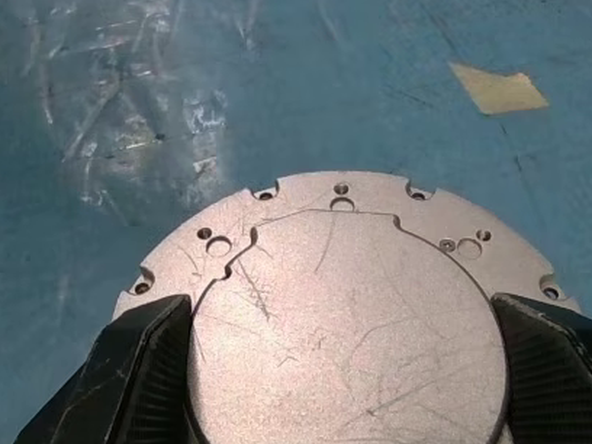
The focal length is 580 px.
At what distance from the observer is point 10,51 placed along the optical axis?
20.6cm

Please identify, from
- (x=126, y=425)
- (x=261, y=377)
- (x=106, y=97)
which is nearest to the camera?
(x=126, y=425)

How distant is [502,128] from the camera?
19.4cm

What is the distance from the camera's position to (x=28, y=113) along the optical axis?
188 mm

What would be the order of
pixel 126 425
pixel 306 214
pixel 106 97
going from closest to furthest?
pixel 126 425
pixel 306 214
pixel 106 97

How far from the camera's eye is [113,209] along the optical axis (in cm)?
16.6

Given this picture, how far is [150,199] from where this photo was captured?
0.169 m

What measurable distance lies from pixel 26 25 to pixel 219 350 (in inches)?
6.94

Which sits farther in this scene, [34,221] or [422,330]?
[34,221]

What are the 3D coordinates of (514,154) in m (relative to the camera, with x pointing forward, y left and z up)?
(0.188, -0.070, 0.021)

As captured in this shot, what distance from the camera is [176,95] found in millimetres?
196

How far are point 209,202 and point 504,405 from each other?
0.105 m

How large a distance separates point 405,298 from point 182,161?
0.101m

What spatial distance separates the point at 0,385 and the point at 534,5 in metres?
0.233

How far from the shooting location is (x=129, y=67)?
203mm

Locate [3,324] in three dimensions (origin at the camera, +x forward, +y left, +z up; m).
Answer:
(0.142, 0.074, -0.026)

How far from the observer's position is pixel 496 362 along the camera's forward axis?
92mm

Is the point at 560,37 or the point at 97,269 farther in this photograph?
the point at 560,37

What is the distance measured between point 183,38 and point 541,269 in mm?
156

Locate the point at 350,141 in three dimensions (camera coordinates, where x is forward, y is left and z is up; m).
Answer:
(0.189, -0.018, 0.026)

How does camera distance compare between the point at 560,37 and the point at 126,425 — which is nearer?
the point at 126,425

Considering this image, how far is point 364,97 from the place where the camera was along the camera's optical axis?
20.1 centimetres

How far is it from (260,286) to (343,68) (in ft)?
0.421
